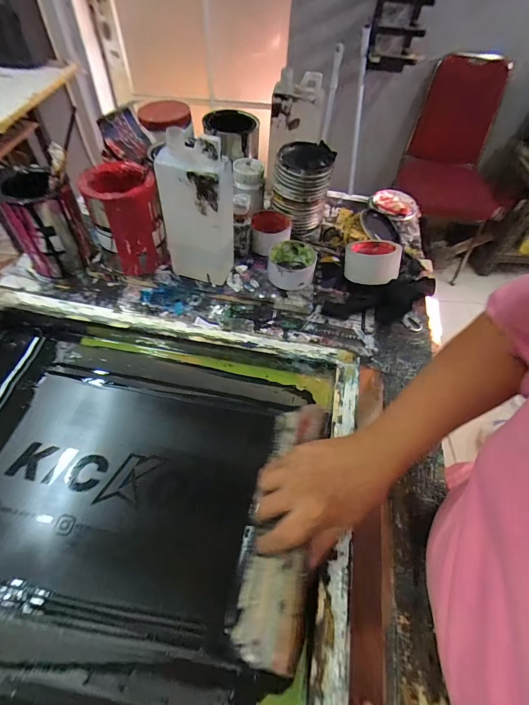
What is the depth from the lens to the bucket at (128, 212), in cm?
58.4
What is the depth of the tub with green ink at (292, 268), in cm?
62.7
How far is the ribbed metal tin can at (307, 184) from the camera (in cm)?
66.6
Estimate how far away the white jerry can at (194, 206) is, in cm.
54.1
